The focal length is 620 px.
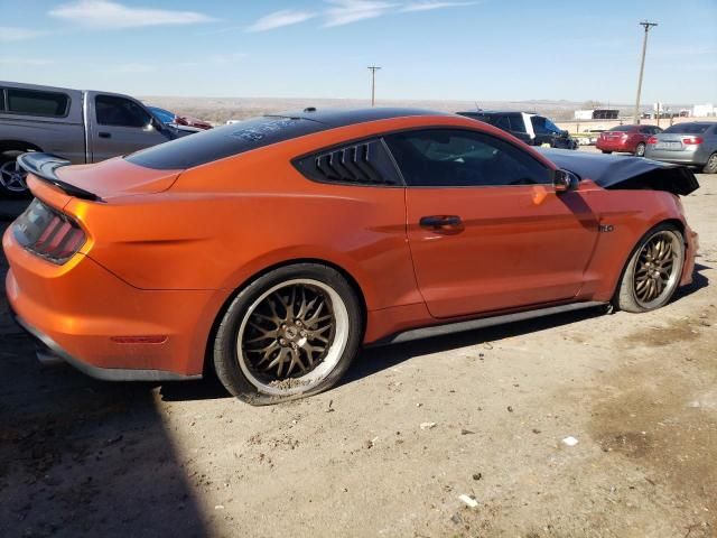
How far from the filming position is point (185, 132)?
12305 mm

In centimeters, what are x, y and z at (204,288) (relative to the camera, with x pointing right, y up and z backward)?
(-70, -9, -282)

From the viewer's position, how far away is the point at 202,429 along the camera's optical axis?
293 cm

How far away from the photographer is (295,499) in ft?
8.01

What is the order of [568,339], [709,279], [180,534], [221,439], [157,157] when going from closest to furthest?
[180,534], [221,439], [157,157], [568,339], [709,279]

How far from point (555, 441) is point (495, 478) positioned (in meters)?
0.46

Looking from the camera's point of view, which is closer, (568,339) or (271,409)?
(271,409)

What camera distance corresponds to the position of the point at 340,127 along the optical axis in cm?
338

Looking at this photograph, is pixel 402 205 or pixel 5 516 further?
pixel 402 205

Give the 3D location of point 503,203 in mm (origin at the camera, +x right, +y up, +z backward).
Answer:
(861, 389, -3670)

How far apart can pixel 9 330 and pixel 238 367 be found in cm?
192

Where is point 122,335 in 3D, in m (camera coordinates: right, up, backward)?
(-1.05, -0.30, -2.75)

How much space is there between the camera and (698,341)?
13.7 ft

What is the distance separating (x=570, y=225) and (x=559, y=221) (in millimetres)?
107

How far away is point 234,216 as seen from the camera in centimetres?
288

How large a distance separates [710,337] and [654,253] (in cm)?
73

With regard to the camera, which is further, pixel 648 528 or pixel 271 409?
pixel 271 409

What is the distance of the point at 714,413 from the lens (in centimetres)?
320

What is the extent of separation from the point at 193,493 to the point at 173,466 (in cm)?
23

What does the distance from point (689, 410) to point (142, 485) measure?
2.70m

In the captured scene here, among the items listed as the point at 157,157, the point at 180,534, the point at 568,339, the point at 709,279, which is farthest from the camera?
the point at 709,279

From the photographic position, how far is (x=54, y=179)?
2.86 m

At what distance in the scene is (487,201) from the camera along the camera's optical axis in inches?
142
